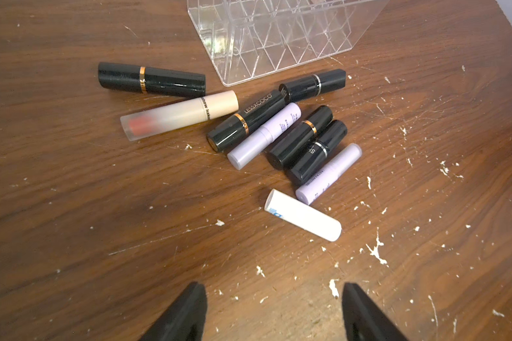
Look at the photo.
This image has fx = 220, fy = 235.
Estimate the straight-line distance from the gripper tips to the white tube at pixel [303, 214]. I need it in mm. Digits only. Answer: 98
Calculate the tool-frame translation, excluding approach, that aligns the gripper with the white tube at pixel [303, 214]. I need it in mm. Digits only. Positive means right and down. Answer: (27, 34)
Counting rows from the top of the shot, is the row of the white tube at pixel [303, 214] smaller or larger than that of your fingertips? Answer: smaller
